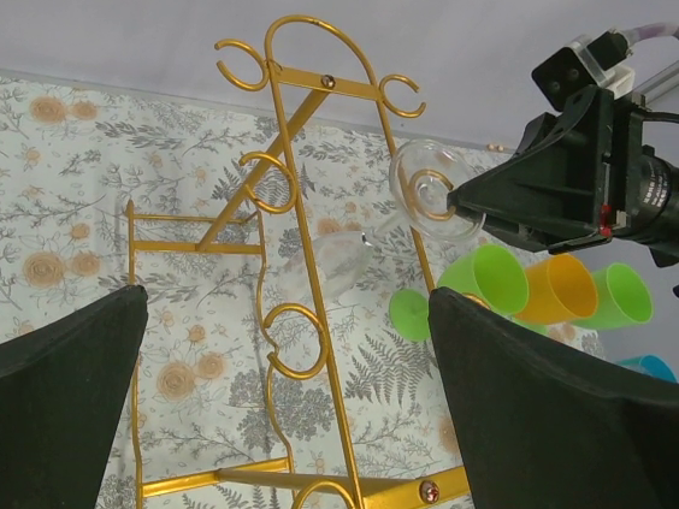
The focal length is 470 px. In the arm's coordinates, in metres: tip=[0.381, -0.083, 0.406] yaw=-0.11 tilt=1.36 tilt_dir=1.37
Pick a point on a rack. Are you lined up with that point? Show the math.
Rack: pixel (372, 498)
Going straight down, the gripper lands at: (126, 415)
Gap right in the picture ≈ 0.066 m
Gap up in the picture ≈ -0.060 m
Picture right, in the arm's axes = (cos(yaw), sin(yaw)) = (cos(-0.11), sin(-0.11)) = (0.994, -0.110)
Picture up, in the arm's axes = (-sin(yaw), cos(yaw)) = (0.110, 0.994)
Move = gap right × picture right + gap up × picture up = 0.066 × (0.994, -0.110) + (-0.060) × (0.110, 0.994) = (0.059, -0.067) m
New position = tip + move = (0.381, -0.083) + (0.059, -0.067) = (0.440, -0.150) m
Length of the move = √(0.059² + (-0.067)²) = 0.089 m
Lined up (within 0.02 m)? 0.089 ≥ 0.02, so no
